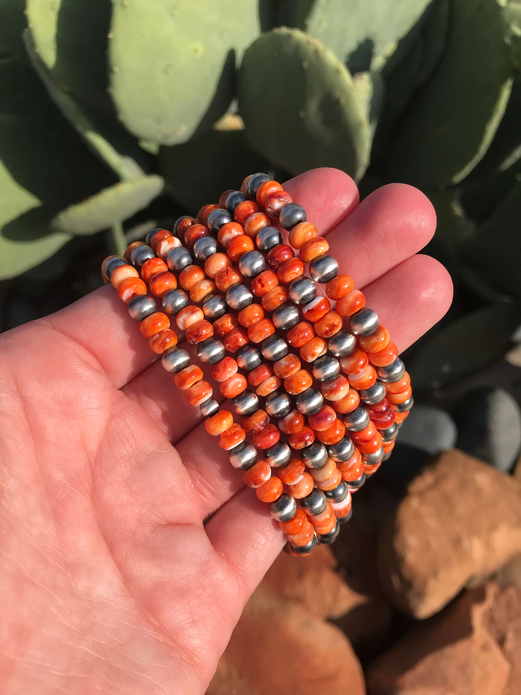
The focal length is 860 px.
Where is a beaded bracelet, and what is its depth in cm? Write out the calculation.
Position in the image: (274, 349)
Endpoints: (199, 212), (349, 515)
Size in pixels = sqrt((349 - 199)^2 + (515 - 212)^2) = 338 px
Real size: about 7.3 cm
Depth = focal length * real size / size in pixels = 860 * 7.3 / 338 = 18.6 cm
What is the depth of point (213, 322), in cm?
19.1
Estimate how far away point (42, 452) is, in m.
0.176
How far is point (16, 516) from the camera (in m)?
0.169
